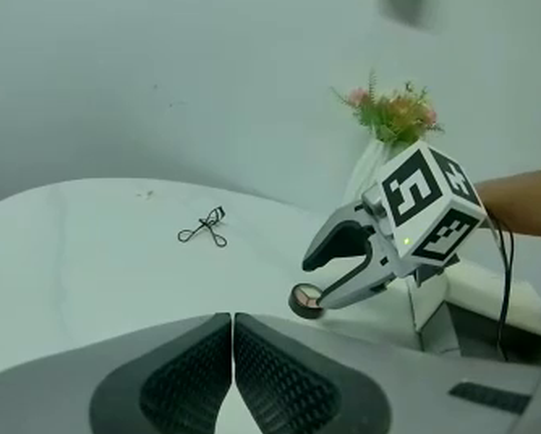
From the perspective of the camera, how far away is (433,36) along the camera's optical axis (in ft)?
1.314

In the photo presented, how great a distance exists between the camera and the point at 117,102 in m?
0.567

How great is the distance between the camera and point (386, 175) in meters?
0.229

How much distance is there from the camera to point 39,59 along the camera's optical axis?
0.531 m

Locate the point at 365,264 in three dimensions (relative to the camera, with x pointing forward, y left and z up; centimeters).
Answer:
(25.7, -10.0, -5.1)

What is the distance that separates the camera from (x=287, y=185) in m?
0.594

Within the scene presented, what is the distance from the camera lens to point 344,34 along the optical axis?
43.2cm

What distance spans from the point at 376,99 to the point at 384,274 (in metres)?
0.317

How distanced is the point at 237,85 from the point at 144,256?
42.3 centimetres

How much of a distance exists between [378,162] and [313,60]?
255mm

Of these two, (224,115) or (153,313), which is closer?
(153,313)

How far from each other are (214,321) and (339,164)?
1.683 ft

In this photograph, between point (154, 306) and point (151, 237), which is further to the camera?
point (151, 237)

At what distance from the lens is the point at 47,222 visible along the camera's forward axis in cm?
30.8

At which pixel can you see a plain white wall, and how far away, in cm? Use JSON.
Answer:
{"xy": [159, 20], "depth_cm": 45.8}

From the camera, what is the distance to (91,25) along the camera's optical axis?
47.2 centimetres

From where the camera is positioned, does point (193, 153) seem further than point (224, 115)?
Yes

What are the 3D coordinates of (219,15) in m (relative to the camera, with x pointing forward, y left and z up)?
(0.443, 0.102, 0.461)
